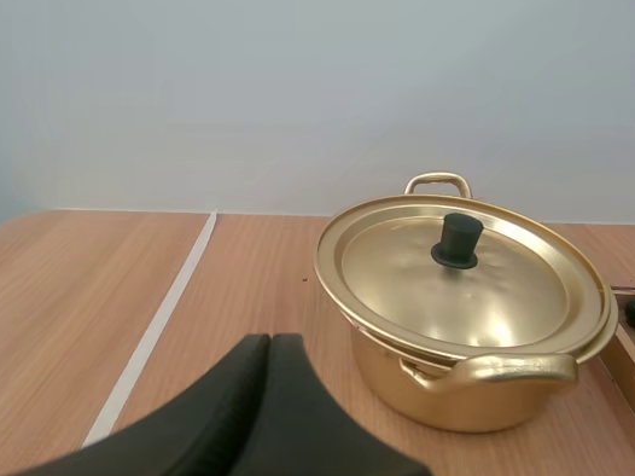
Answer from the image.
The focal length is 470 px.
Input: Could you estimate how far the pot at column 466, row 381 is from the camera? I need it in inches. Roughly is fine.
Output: Roughly 8 inches.
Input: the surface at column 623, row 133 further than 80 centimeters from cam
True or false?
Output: False.
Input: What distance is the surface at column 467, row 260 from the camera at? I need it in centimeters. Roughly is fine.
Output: Roughly 27 centimeters.
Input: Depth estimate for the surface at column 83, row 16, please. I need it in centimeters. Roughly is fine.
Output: Roughly 41 centimeters.
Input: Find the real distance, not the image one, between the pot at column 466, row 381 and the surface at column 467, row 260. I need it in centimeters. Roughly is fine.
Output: Roughly 9 centimeters.
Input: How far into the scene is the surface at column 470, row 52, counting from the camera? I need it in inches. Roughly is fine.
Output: Roughly 16 inches.
